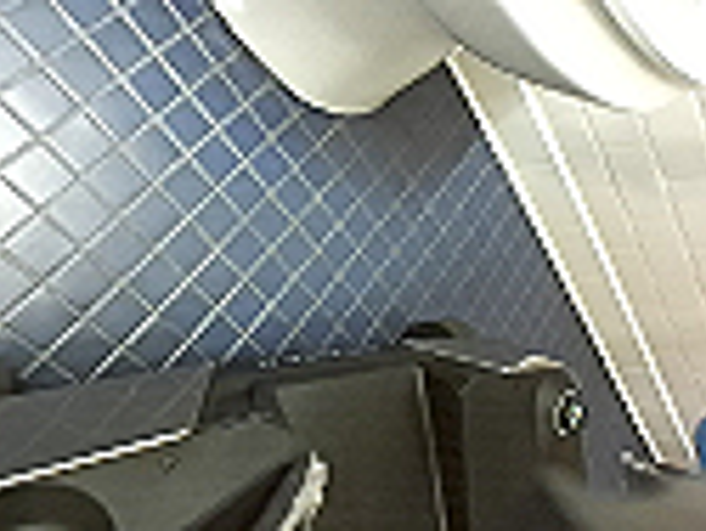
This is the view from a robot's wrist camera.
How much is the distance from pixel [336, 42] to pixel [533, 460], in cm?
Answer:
~51.9 centimeters.
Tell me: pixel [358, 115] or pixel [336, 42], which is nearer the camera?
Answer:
Pixel [336, 42].
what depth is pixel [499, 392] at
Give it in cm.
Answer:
~52.1 centimeters.
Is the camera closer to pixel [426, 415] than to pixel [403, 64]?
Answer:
Yes.
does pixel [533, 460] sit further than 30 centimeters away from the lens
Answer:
Yes.
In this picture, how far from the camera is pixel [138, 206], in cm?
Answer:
~57.0 centimeters.
